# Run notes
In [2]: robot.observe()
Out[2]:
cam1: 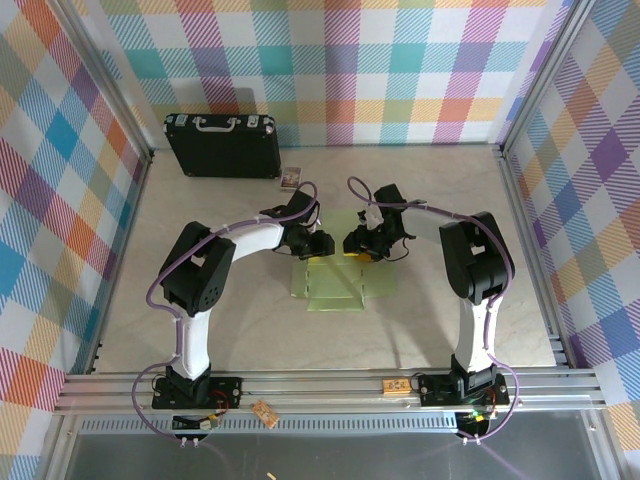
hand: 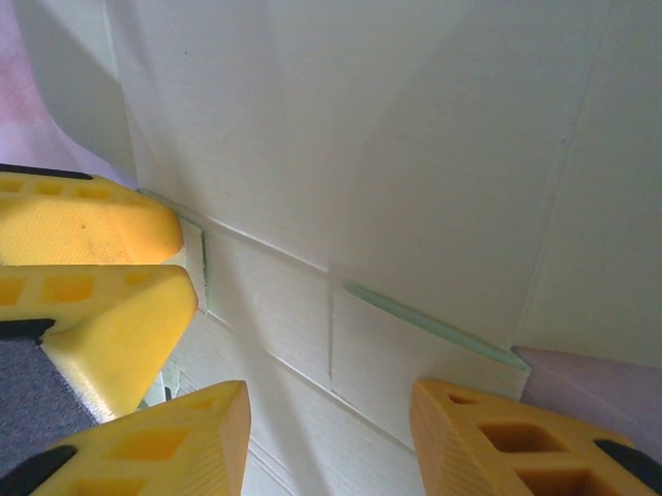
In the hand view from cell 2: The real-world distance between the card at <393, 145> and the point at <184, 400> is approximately 6.4 centimeters.
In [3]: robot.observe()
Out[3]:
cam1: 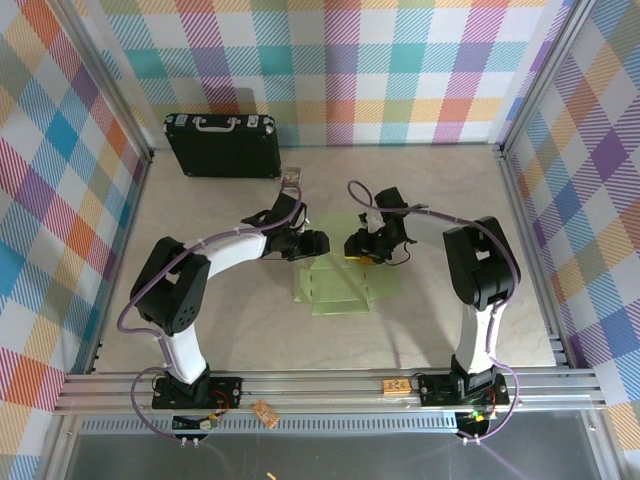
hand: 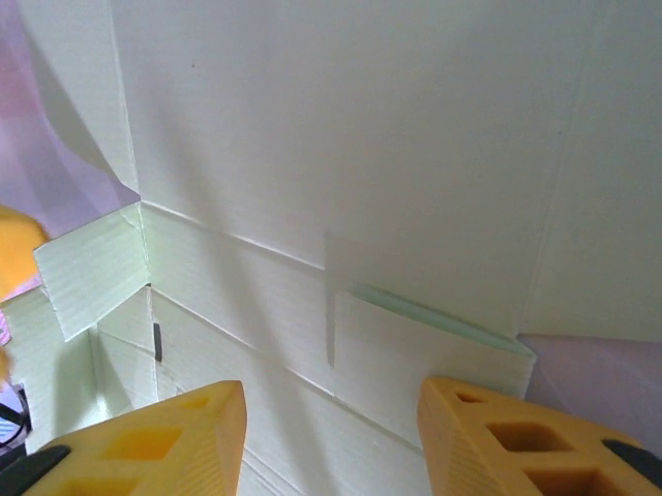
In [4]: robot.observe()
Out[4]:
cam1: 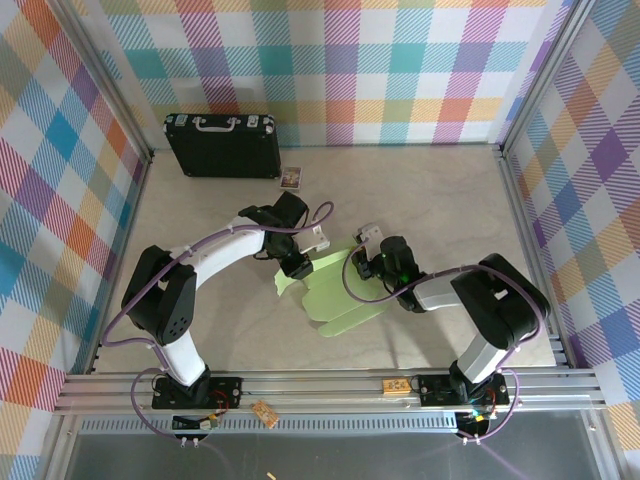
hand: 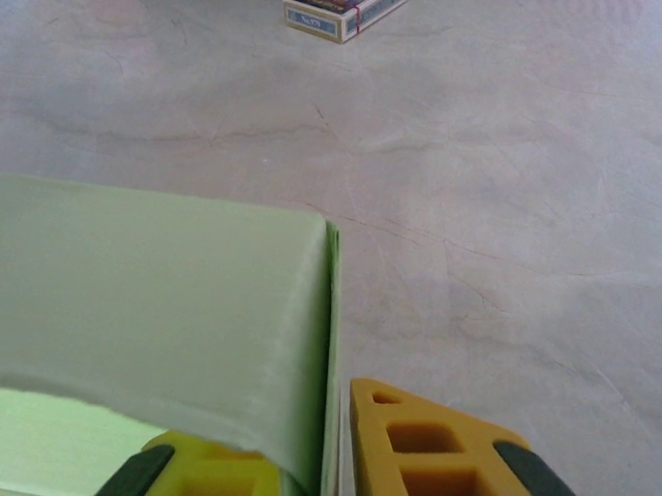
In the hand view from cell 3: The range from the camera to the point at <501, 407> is 7.4 centimeters.
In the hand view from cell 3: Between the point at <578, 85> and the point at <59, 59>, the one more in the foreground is the point at <578, 85>.
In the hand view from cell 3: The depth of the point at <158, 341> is 18.8 centimeters.
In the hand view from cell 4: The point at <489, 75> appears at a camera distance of 26.4 centimeters.
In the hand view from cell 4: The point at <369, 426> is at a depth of 6.8 centimeters.
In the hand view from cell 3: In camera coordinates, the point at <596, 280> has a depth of 6.7 centimeters.
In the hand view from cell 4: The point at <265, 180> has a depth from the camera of 21.9 centimeters.
